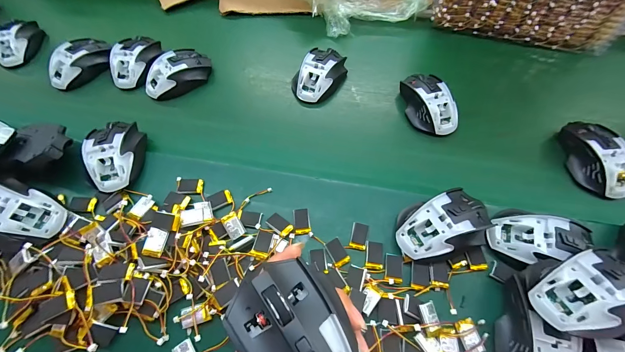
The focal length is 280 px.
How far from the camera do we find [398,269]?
332 millimetres

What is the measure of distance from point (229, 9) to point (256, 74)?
19.3 cm

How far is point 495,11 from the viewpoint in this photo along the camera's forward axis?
50.6cm

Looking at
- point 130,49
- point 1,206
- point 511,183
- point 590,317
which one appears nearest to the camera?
point 590,317

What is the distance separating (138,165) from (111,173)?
34 millimetres

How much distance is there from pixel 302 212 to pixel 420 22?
45.0 centimetres

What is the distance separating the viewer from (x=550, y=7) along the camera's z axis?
47.4 cm

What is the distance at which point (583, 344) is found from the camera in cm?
26.7

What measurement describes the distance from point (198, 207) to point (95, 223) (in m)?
0.12

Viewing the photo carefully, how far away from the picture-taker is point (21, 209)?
0.33 meters

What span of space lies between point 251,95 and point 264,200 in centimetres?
20.9

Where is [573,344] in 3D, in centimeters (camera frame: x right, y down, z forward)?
(24.6, 15.9, 26.6)

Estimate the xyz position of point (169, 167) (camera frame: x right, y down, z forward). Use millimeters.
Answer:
(-209, -13, 411)

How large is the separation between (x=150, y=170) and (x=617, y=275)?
54.4 centimetres

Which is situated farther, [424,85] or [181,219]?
[424,85]

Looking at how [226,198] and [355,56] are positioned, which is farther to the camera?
[355,56]

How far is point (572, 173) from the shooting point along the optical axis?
404mm

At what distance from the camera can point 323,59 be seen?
466 mm

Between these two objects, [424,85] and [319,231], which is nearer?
[319,231]

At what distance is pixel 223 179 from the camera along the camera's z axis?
40.0cm

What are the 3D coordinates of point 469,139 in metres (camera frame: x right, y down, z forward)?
(0.239, -0.055, 0.429)

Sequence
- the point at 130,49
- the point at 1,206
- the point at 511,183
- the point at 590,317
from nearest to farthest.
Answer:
the point at 590,317 < the point at 1,206 < the point at 511,183 < the point at 130,49

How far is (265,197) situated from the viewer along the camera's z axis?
1.265ft
